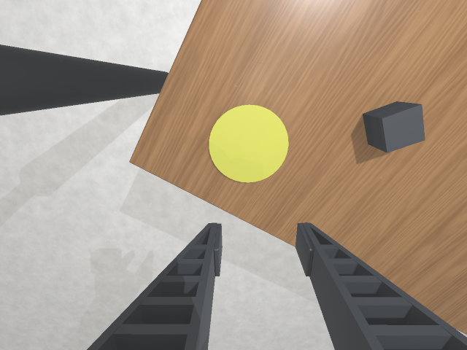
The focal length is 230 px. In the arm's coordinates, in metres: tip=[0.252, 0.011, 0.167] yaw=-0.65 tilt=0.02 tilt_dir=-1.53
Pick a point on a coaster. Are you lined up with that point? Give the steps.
Coaster: at (248, 143)
Spot straight below the gripper: (243, 140)
Error right in the picture ≈ 0.006 m
Error up in the picture ≈ -0.003 m
Picture right, in the arm's axes = (cos(yaw), sin(yaw)) = (cos(-0.65), sin(-0.65)) = (0.796, -0.605)
Picture up, in the arm's axes = (-sin(yaw), cos(yaw)) = (0.605, 0.796)
Move = error right × picture right + error up × picture up = 0.006 × (0.796, -0.605) + (-0.003) × (0.605, 0.796) = (0.003, -0.006) m
New position = tip + move = (0.252, 0.011) + (0.003, -0.006) = (0.255, 0.005) m
Length of the move = √(0.003² + (-0.006)²) = 0.007 m
Lined up (within 0.02 m)? 0.007 < 0.02, so yes
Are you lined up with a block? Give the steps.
Block: at (395, 126)
Spot straight below the gripper: (243, 140)
Error right in the picture ≈ 0.161 m
Error up in the picture ≈ 0.022 m
Picture right, in the arm's axes = (cos(yaw), sin(yaw)) = (cos(-0.65), sin(-0.65)) = (0.796, -0.605)
Picture up, in the arm's axes = (-sin(yaw), cos(yaw)) = (0.605, 0.796)
Move = error right × picture right + error up × picture up = 0.161 × (0.796, -0.605) + 0.022 × (0.605, 0.796) = (0.141, -0.080) m
New position = tip + move = (0.252, 0.011) + (0.141, -0.080) = (0.393, -0.069) m
Length of the move = √(0.141² + (-0.080)²) = 0.162 m
Lined up (within 0.02 m)? 0.162 ≥ 0.02, so no
